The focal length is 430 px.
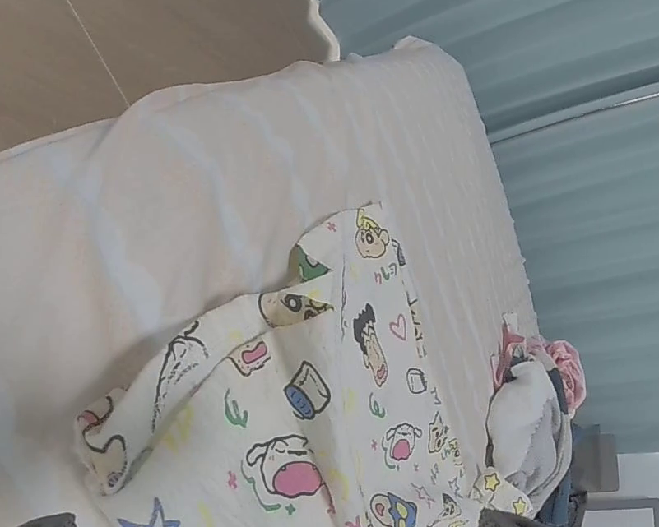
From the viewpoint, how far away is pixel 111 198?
0.551 feet

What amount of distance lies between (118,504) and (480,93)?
1586 millimetres

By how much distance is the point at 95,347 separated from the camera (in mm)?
138

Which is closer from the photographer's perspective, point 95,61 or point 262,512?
point 262,512

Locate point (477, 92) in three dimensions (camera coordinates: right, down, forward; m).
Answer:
(0.517, -0.595, 1.428)

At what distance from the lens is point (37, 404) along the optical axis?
114 millimetres

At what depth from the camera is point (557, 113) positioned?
1328 millimetres

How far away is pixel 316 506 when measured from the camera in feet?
0.661

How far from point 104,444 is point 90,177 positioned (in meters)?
0.111

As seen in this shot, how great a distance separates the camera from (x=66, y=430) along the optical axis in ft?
0.387

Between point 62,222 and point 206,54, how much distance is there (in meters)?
0.908

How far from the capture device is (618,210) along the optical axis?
140.8 cm

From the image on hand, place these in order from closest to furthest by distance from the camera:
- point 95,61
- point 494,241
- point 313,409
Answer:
point 313,409 < point 95,61 < point 494,241

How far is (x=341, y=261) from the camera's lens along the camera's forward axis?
304 mm

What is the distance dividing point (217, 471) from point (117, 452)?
47mm

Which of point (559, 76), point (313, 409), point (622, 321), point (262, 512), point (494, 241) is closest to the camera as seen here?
point (262, 512)

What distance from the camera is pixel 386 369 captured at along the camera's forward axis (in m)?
0.336

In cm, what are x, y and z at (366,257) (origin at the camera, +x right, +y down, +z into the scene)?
(3.0, -0.5, 35.4)

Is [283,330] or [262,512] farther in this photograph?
[283,330]

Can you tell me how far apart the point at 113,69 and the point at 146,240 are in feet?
2.224

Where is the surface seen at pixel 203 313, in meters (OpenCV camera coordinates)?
(-0.057, 0.022, 0.187)

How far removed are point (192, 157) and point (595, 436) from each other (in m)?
2.439

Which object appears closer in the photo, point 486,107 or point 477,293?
point 477,293
